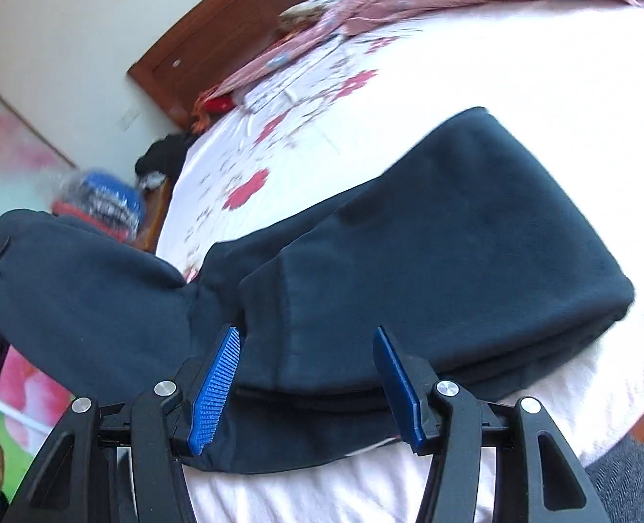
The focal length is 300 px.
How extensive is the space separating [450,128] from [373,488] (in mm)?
266

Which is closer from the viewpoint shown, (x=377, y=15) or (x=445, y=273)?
(x=445, y=273)

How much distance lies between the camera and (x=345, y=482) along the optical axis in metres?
0.160

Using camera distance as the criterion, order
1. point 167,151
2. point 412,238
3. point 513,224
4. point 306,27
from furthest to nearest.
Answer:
1. point 167,151
2. point 306,27
3. point 412,238
4. point 513,224

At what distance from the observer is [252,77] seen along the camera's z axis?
1080 millimetres

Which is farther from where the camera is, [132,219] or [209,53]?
[209,53]

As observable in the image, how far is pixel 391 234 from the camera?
215 mm

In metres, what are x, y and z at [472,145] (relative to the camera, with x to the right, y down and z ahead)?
(0.112, -0.085, 0.189)

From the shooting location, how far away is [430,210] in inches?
7.92

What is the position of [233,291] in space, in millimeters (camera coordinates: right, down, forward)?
(-91, 31, 297)

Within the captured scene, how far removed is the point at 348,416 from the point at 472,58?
48.5 centimetres

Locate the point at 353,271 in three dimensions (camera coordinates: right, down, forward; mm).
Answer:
(23, 7, 218)

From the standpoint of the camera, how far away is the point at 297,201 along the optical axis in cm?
37.5

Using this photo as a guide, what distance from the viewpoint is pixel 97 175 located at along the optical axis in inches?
40.32

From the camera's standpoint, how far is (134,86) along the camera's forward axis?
1.392 m

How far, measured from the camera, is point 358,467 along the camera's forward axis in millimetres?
162

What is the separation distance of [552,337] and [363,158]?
0.944 ft

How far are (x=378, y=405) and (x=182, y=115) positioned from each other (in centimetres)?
191.0

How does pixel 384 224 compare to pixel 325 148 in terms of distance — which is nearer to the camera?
pixel 384 224

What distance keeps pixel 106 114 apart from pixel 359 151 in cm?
199.9

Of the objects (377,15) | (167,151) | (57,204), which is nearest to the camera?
(377,15)

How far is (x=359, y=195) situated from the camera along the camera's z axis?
253 mm

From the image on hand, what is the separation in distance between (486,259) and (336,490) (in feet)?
0.587
